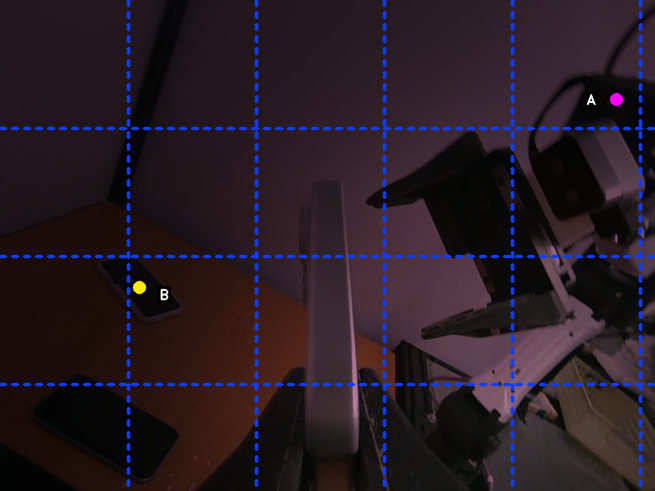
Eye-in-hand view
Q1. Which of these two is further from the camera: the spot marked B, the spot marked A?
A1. The spot marked B

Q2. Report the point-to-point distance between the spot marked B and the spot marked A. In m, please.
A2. 0.653 metres

